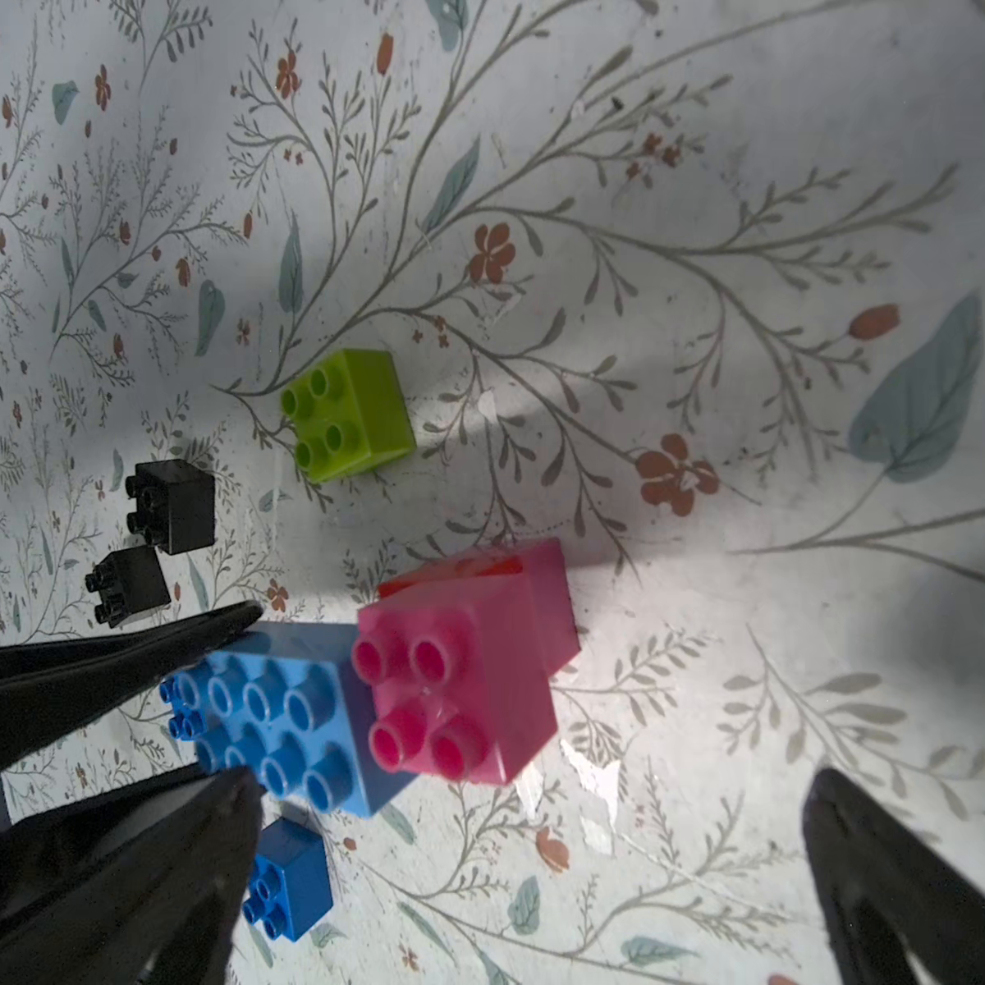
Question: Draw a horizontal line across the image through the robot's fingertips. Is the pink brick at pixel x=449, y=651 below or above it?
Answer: above

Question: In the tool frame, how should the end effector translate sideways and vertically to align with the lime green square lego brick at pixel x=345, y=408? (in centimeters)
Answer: 6.0cm to the left, 3.2cm up

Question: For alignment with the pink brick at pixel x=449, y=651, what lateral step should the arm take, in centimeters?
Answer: 1.6cm to the left

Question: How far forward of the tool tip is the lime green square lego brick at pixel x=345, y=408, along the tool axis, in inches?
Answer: 3.7in

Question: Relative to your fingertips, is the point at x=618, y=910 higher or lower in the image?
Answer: lower

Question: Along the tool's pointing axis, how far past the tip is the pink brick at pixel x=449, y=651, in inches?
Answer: 0.4in

